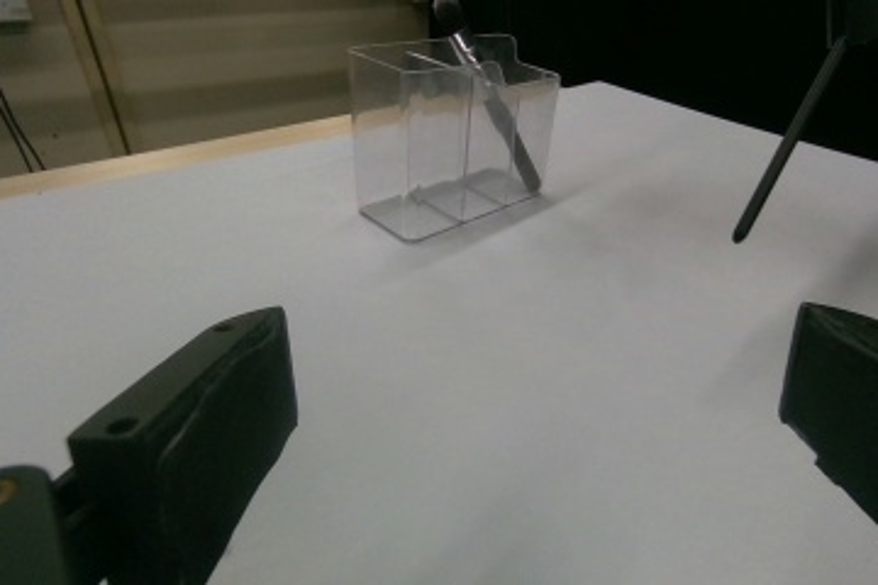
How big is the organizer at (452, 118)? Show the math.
Actual span ≈ 13.0 cm
Opposite edges: (355, 142), (550, 132)
Span in the image = √((550 − 355)² + (142 − 132)²) = 195 px
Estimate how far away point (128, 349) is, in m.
0.227
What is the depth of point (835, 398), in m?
0.079
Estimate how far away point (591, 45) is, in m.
1.153
